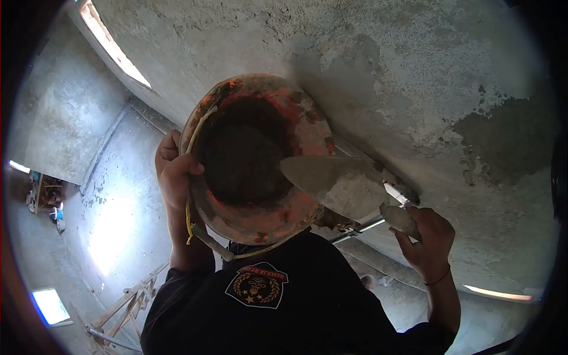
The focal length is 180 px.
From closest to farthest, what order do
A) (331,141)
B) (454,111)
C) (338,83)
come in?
1. (454,111)
2. (338,83)
3. (331,141)

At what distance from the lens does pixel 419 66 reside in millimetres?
142

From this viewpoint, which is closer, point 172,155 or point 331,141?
point 172,155

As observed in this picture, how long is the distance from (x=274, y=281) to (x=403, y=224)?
21.2 cm

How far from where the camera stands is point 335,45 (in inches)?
7.69

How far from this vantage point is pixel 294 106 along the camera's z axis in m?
0.343

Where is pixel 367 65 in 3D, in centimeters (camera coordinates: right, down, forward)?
(11.0, -15.3, 19.8)

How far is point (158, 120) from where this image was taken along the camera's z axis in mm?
2032

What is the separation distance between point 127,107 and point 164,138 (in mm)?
3065

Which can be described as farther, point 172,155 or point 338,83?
point 338,83

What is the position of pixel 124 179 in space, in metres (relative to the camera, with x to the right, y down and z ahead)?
(-2.361, 0.033, 1.867)

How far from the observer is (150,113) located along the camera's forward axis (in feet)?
6.315

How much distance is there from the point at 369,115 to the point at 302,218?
230 millimetres

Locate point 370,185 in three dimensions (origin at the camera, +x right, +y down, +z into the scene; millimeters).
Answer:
(118, 12, 240)

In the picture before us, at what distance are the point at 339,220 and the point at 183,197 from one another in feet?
1.729

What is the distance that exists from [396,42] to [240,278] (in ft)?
1.210

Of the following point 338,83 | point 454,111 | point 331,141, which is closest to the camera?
point 454,111

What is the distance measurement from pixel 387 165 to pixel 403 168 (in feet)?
0.141

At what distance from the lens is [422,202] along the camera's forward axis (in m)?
0.395

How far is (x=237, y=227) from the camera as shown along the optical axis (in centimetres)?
28.0

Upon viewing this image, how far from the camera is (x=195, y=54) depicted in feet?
1.202

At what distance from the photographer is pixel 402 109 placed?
224 mm
